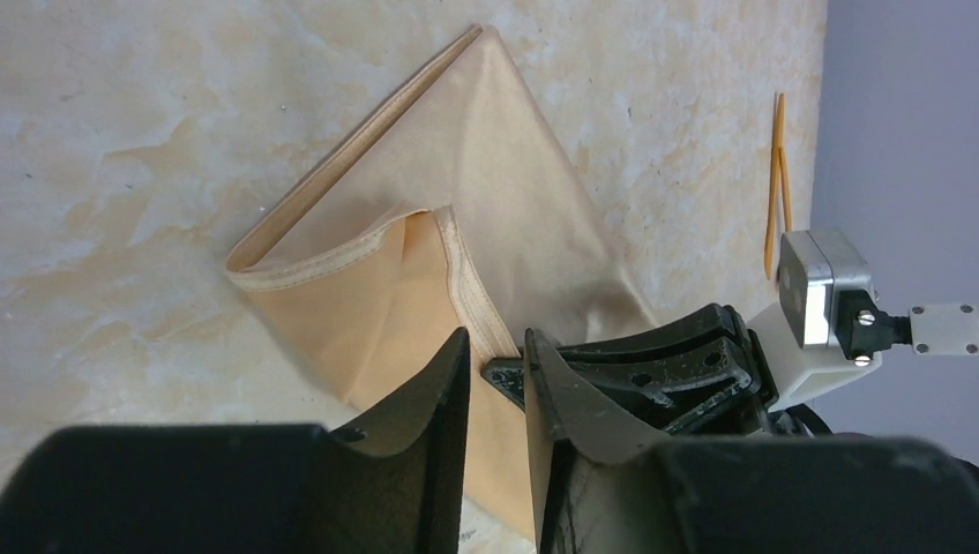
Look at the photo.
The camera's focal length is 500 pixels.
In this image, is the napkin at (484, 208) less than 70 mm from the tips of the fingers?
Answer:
no
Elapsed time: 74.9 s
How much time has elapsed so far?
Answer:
The elapsed time is 74.9 seconds.
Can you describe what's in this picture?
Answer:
Dark gripper jaws in the foreground and another black robotic gripper on the right are at a folded beige cloth with stitched edges, lying on a marbled cream surface.
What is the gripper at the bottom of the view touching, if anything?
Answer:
It seems to be at the beige fabric's stitched edge.
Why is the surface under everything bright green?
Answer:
It isn't green; it's cream with tan marbling.
